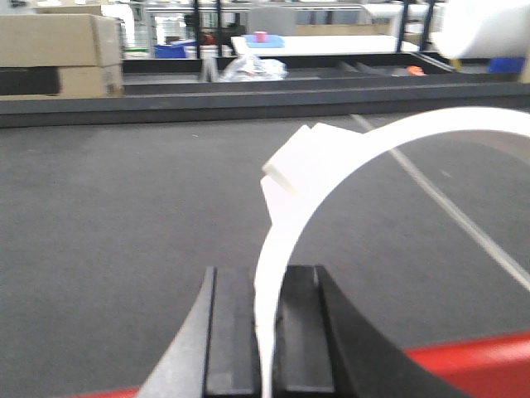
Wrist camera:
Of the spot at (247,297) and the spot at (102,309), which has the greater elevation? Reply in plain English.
It's the spot at (247,297).
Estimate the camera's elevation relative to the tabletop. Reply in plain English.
The camera is at 410mm.
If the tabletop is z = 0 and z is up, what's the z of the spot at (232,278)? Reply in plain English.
It's 341mm up.
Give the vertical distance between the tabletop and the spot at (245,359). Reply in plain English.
Its height is 345mm.
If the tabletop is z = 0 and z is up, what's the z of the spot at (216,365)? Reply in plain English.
Its height is 345mm.
